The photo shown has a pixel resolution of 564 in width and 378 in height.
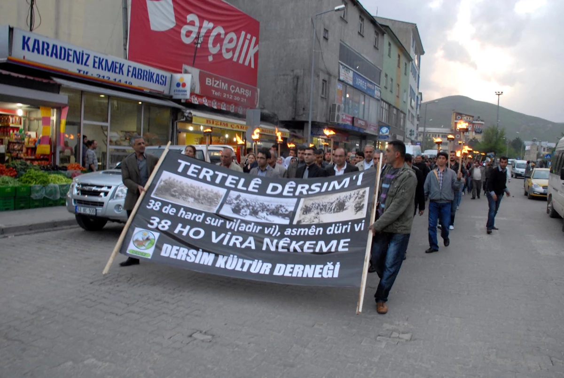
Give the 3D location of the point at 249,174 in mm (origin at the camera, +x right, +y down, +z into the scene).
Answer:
(-435, -194, 6109)

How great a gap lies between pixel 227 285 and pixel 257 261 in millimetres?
698

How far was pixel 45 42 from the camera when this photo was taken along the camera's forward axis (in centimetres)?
1295

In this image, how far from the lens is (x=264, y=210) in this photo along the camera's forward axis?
5777 mm

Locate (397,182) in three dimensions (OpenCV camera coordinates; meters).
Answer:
(1.30, -0.07, 5.13)

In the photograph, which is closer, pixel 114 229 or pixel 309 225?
pixel 309 225

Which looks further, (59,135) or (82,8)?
(82,8)

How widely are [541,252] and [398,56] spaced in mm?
41247

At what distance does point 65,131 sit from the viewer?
1498 cm

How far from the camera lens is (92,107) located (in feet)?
51.8

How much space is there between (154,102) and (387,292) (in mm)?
14265

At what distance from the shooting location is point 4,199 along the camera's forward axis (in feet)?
34.8

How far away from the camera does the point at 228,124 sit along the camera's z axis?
2075 cm

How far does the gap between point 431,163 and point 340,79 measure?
10.0 metres

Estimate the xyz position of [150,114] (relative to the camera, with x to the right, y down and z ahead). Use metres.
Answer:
(-5.26, -2.97, 18.34)

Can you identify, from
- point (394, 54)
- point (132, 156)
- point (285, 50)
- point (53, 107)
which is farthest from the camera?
point (394, 54)

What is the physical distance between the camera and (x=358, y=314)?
16.5ft

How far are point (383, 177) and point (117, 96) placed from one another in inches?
505

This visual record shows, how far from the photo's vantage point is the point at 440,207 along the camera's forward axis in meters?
8.91

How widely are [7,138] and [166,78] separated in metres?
6.37

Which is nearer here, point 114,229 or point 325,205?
point 325,205

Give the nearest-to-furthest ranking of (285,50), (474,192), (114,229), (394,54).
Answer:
(114,229), (474,192), (285,50), (394,54)

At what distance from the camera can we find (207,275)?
6301 mm
